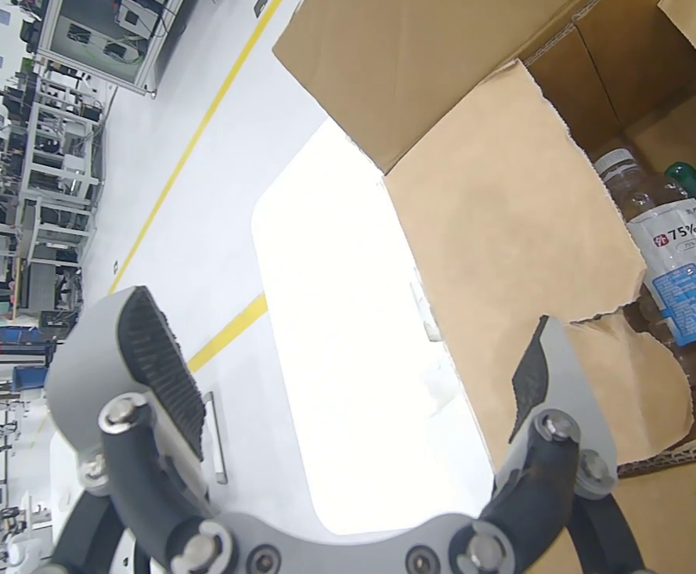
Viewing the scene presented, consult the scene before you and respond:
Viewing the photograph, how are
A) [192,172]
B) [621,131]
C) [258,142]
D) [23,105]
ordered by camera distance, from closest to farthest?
[621,131] → [258,142] → [192,172] → [23,105]

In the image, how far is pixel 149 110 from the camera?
10.874 ft

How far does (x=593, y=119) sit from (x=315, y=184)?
409 mm

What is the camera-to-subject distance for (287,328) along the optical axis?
24.93 inches

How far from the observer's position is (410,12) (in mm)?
239

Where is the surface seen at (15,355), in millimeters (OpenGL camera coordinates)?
(-4901, -994, -5247)

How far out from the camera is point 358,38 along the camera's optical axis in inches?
10.04

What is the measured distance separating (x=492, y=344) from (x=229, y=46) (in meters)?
2.712

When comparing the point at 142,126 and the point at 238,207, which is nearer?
the point at 238,207

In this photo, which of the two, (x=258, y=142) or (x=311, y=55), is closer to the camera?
(x=311, y=55)

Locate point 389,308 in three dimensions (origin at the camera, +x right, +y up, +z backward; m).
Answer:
(0.054, -0.029, -0.488)

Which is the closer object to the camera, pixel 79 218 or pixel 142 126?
pixel 142 126

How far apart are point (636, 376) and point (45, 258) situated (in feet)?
19.692

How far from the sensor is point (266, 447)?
1673 mm

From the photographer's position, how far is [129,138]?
11.942 feet

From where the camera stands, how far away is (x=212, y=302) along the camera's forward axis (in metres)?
2.168

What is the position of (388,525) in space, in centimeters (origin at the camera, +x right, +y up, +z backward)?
(5.1, -29.9, -45.2)

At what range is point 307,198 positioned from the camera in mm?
631

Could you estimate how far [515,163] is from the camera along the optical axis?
0.736 ft

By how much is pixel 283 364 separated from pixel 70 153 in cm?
511.2

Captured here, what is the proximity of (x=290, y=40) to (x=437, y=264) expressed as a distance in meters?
0.189

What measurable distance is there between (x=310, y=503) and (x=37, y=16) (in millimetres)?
3836

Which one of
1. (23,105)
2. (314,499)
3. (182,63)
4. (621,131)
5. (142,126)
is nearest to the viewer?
(621,131)
